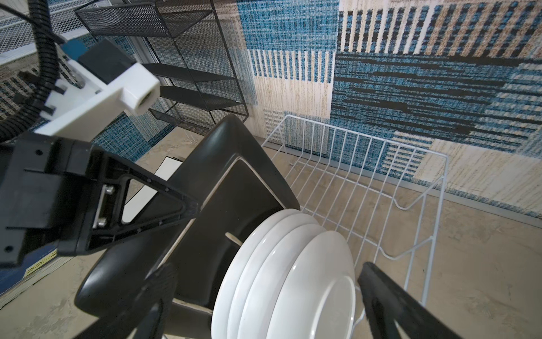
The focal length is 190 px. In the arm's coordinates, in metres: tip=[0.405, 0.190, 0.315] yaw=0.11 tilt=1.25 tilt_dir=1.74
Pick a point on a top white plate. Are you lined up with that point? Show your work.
Top white plate: at (223, 304)
Going straight down, the gripper lands at: (287, 318)
Gap right in the picture ~ -0.068 m
Gap up in the picture ~ 0.016 m
Picture right, in the arm's axes = (cos(yaw), sin(yaw)) = (cos(0.11), sin(0.11)) = (0.994, 0.110)
Picture up, in the arm's axes = (-sin(yaw), cos(yaw)) = (-0.110, 0.994)
Move = gap right * picture right + gap up * picture up = -0.068 * (0.994, 0.110) + 0.016 * (-0.110, 0.994) = (-0.069, 0.008) m
New position = tip + move = (0.405, 0.190) + (-0.069, 0.008) = (0.336, 0.198) m
Length of the move = sqrt((-0.069)**2 + 0.008**2) = 0.069 m
Lined up (within 0.02 m)? 0.069 >= 0.02, so no
